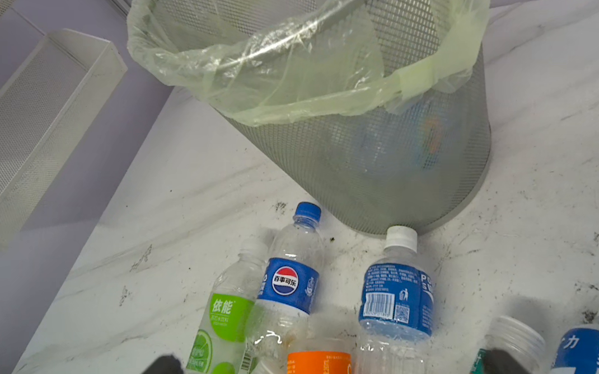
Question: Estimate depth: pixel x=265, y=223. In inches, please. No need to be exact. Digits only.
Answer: 21

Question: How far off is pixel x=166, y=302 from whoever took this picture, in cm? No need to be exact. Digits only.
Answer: 55

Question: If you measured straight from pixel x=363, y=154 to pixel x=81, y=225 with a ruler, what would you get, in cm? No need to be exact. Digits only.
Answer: 67

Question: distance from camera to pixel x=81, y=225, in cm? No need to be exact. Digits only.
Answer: 76

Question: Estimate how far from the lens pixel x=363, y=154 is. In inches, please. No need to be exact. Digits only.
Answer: 11

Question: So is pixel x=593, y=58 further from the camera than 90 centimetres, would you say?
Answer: No

